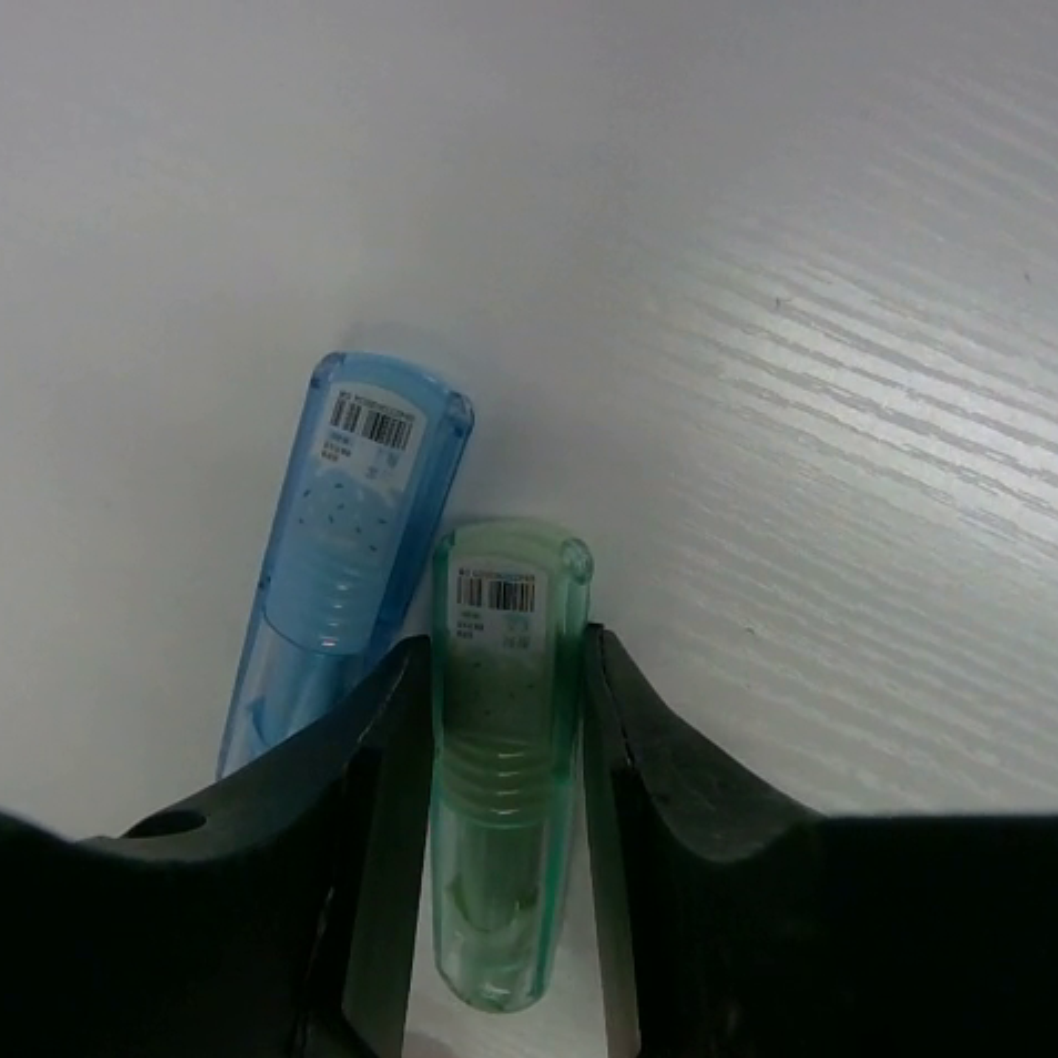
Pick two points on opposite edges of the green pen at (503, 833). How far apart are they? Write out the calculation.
Real span ≈ 8.3 cm
Opposite edges: (498, 1012), (514, 520)
Span in the image = sqrt((514 - 498)^2 + (1012 - 520)^2) = 492 px
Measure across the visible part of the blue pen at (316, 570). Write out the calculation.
Real span ≈ 2.4 cm
Opposite edges: (264, 556), (412, 596)
Span in the image = sqrt((412 - 264)^2 + (596 - 556)^2) = 153 px
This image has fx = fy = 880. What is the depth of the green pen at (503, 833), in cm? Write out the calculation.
Depth = focal length * real span / span in the image = 880 * 8.3 / 492 = 14.8 cm
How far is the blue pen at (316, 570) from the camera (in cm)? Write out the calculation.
Depth = focal length * real span / span in the image = 880 * 2.4 / 153 = 13.8 cm
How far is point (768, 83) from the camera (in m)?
0.137
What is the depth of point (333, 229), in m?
0.145
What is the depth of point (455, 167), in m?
0.142
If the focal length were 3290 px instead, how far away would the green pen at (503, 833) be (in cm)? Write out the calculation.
Depth = focal length * real span / span in the image = 3290 * 8.3 / 492 = 55.5 cm
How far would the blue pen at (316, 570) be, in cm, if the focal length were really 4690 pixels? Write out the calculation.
Depth = focal length * real span / span in the image = 4690 * 2.4 / 153 = 73.6 cm
